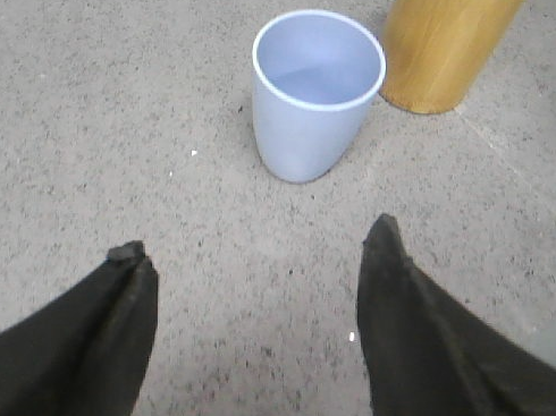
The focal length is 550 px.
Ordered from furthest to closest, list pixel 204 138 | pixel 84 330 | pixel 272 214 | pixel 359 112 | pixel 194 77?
pixel 194 77
pixel 204 138
pixel 272 214
pixel 359 112
pixel 84 330

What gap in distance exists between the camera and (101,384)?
0.291 ft

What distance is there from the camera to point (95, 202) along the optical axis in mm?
375

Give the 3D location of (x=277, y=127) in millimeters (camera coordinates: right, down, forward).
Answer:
(0, -48, 327)

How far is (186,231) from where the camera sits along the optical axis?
370mm

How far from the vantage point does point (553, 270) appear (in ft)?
1.247

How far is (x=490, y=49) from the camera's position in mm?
386

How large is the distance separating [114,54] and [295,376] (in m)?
0.283

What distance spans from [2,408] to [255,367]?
27.8cm

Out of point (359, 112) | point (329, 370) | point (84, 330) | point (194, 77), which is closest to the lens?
point (84, 330)

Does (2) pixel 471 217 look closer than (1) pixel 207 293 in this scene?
No

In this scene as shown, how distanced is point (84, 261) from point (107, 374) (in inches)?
11.03

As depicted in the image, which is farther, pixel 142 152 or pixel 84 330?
pixel 142 152

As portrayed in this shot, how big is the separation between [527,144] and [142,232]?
29.5 centimetres

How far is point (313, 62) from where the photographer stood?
36.4 centimetres

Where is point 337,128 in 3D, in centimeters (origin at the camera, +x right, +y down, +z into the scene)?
(3.5, -4.6, 31.9)

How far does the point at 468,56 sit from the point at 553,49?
155mm

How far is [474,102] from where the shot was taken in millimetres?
447

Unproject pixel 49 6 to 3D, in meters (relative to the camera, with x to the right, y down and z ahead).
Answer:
(-0.194, -0.171, 0.459)

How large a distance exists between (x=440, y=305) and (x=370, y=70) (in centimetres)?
25.5

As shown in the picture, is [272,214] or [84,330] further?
[272,214]

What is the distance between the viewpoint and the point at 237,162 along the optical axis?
0.399m

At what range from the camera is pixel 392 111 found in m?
0.436
